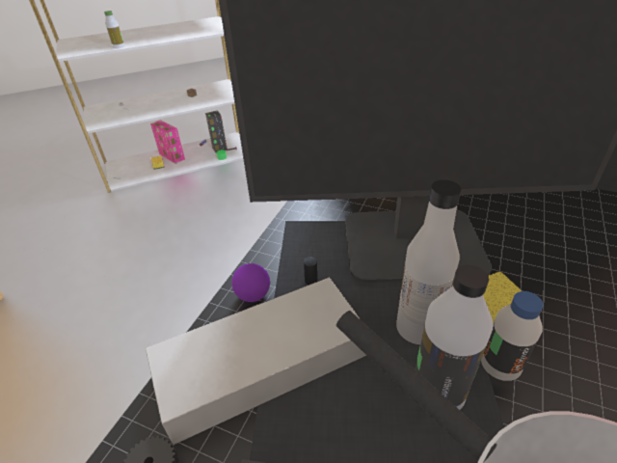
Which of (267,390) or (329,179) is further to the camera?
(329,179)

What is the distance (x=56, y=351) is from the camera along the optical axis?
1.410 meters

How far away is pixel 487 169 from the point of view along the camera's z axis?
62.3cm

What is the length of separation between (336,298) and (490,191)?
29.2 centimetres

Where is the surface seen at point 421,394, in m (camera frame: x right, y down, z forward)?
(0.102, 0.146, 0.384)

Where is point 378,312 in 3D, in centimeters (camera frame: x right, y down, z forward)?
(10.1, 11.6, 61.5)

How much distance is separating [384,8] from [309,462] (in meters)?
0.511

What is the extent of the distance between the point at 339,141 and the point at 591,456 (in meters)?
0.446

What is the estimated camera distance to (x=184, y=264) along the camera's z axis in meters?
1.706

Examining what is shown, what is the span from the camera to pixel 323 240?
740mm

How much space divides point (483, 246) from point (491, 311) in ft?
0.562

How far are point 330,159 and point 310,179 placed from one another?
44 mm

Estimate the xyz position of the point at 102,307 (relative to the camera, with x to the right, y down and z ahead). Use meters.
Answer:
(-0.747, 0.275, 1.551)

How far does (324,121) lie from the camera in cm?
57.4

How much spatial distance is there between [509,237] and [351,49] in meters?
0.427

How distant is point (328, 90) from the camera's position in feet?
1.793

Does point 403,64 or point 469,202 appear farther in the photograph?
point 469,202

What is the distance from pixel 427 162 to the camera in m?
0.615

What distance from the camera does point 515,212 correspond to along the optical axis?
78.0cm

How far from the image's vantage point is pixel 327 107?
0.562 meters
